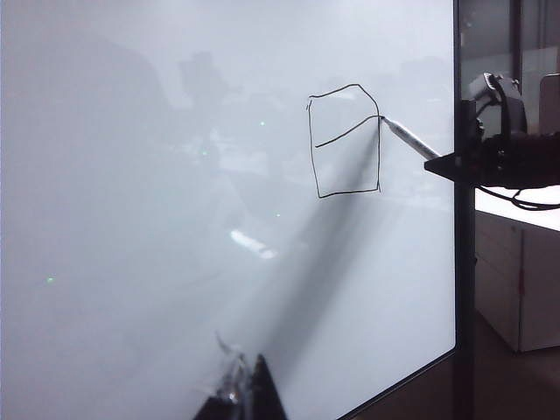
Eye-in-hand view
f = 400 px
- The whiteboard seen at (168, 223) left of the gripper?
a) Yes
b) No
- a
- So how far away from us is the whiteboard seen at (168, 223) in this picture?
a) 44.9 centimeters
b) 30.7 centimeters
- a
